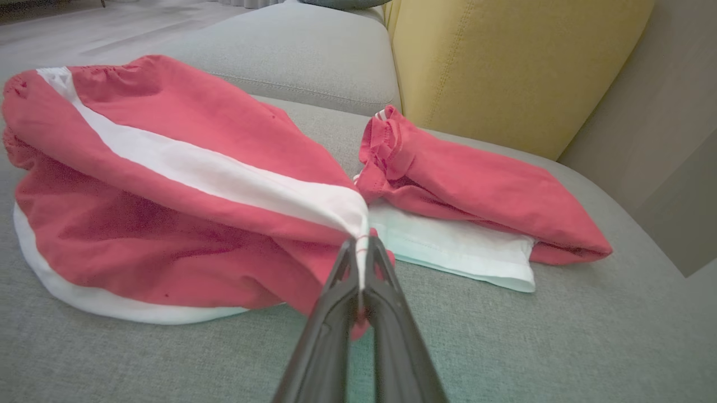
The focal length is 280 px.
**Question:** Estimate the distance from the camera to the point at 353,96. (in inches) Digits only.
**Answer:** 21.7

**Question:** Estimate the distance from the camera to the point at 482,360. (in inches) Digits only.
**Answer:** 6.2

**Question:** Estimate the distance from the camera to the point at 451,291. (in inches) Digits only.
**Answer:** 7.2

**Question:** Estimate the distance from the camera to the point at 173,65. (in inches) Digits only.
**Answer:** 8.5

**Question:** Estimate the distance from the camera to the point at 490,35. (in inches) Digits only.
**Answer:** 16.1

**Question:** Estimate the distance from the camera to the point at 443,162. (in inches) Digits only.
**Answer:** 8.8

